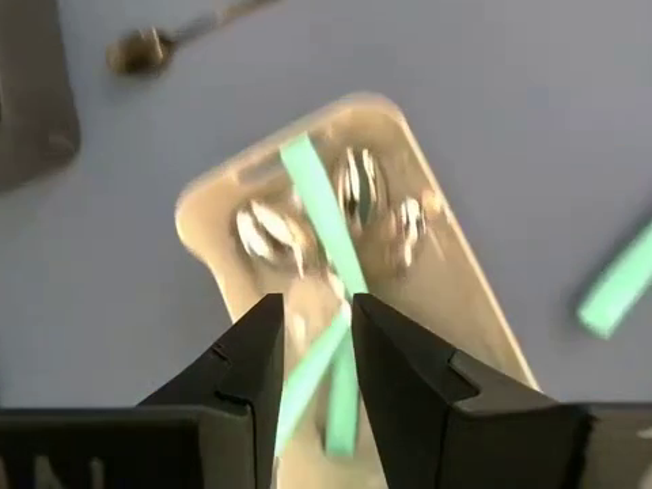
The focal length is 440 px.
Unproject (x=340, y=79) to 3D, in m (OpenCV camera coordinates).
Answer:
(0.010, -0.118, 0.317)

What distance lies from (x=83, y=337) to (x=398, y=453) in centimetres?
35.1

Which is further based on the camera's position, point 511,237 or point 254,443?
point 511,237

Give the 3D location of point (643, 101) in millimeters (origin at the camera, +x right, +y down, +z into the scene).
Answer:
(185, -84, 275)

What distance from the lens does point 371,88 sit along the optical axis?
1.021ft

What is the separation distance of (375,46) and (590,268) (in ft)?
0.652

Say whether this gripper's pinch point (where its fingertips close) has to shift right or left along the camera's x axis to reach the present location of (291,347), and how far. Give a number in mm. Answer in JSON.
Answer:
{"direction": "left", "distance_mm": 25}

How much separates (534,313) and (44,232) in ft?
1.274

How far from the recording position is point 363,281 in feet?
0.869

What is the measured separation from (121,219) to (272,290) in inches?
5.70

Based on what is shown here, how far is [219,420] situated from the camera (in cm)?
4.5

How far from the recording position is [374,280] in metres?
0.288

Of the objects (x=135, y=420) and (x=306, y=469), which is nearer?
(x=135, y=420)

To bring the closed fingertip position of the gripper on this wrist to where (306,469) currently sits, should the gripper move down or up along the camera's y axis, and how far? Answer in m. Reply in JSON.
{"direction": "down", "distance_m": 0.111}

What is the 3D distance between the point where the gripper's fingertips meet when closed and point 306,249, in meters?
0.178

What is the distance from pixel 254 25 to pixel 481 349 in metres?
0.282

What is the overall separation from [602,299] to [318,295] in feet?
0.547

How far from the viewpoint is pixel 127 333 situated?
13.48 inches

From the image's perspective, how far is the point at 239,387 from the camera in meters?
0.063

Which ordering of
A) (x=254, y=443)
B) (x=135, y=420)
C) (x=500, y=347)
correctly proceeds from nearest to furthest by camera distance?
(x=135, y=420), (x=254, y=443), (x=500, y=347)

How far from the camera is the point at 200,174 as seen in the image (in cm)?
33.7

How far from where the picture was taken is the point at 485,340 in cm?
27.1

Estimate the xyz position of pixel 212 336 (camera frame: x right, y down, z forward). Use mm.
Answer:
(-86, 69, 326)

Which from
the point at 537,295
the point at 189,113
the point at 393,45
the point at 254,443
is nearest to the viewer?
the point at 254,443

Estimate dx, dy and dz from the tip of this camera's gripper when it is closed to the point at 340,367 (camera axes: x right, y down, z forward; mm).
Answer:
(8, 61, 176)

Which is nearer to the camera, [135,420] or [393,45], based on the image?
[135,420]

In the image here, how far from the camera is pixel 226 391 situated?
6.1cm
